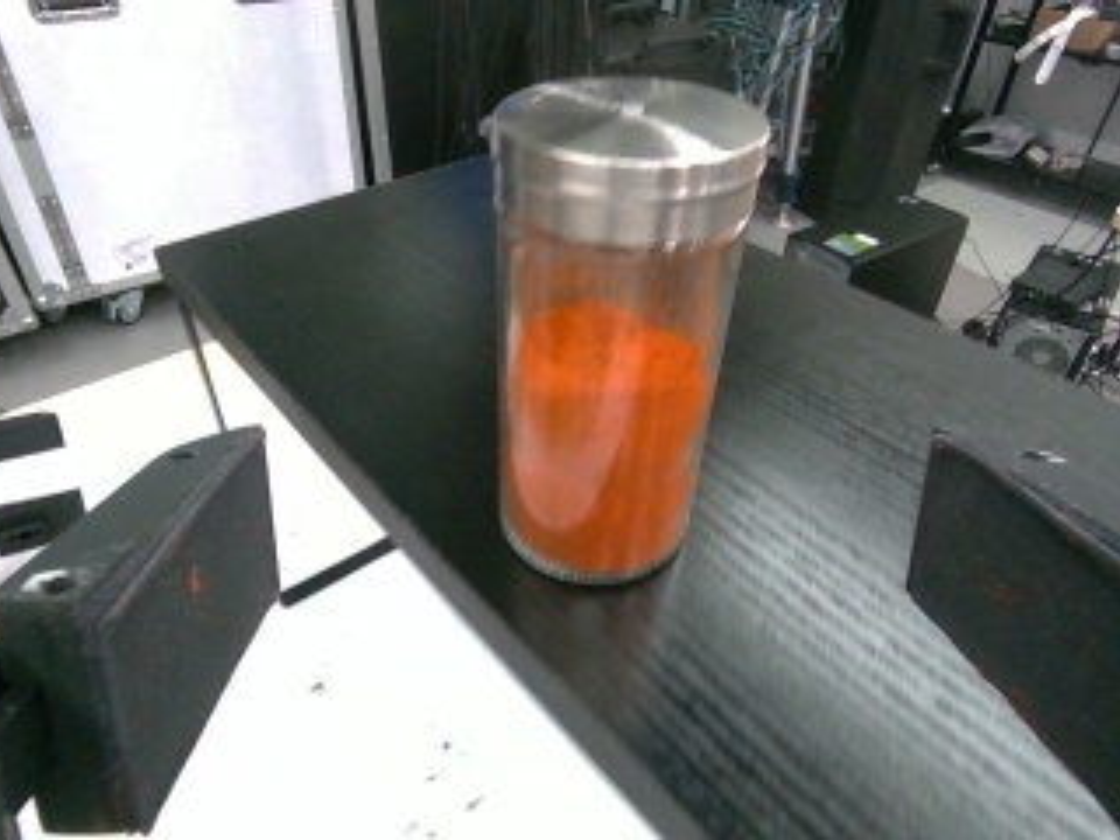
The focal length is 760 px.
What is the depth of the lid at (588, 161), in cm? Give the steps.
True size ≈ 4.4 cm
Edges: (495, 161), (761, 161)
Size in the image = 761 - 495 = 266 px
Depth = focal length * true size / size in the image = 760 * 4.4 / 266 = 12.6 cm
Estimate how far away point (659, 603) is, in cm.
17.3
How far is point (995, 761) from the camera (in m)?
0.144
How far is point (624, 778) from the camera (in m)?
0.149
